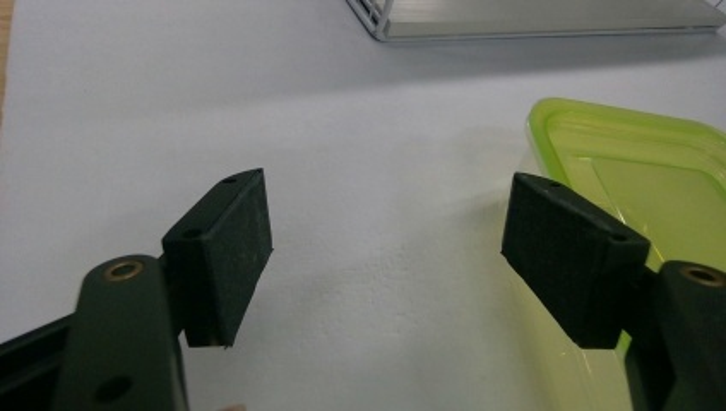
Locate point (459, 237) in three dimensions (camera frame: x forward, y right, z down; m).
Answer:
(0.167, 0.043, 0.014)

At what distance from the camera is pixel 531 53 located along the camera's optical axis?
0.868 ft

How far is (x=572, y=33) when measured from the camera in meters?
0.295

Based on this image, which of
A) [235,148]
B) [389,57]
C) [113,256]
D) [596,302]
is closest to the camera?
[596,302]

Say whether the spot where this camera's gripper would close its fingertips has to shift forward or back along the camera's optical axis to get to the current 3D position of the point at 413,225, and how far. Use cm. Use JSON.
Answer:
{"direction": "forward", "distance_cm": 5.7}

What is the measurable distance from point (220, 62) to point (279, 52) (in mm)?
33

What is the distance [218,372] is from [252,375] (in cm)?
1.1

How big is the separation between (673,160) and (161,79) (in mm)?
290

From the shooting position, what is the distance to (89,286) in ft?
0.210

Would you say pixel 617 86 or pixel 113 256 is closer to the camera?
pixel 113 256

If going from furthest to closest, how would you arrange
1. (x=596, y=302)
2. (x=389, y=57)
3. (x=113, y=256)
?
(x=389, y=57), (x=113, y=256), (x=596, y=302)

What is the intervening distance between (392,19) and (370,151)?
0.097 meters

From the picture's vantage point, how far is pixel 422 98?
212 millimetres

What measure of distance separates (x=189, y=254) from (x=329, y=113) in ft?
0.432

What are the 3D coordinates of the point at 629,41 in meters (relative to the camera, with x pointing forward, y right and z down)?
(0.315, 0.228, -0.140)

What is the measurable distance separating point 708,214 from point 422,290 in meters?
0.186

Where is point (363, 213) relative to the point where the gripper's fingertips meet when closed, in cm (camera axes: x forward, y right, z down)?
(5.5, -0.4, 0.8)

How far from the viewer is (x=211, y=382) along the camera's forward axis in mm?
115

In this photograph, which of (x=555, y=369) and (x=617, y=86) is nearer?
(x=555, y=369)

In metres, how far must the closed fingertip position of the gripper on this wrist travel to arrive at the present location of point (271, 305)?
0.060

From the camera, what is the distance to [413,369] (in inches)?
5.11

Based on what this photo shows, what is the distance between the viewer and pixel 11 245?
12.3 cm

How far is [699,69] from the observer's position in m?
0.317

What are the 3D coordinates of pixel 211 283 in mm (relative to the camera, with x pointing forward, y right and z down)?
(73, -30, 15)

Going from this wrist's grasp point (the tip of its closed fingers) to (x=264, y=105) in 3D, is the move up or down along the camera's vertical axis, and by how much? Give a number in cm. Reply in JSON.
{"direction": "up", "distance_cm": 4.5}

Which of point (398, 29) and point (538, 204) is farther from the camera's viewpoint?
point (398, 29)

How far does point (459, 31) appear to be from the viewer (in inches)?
9.71
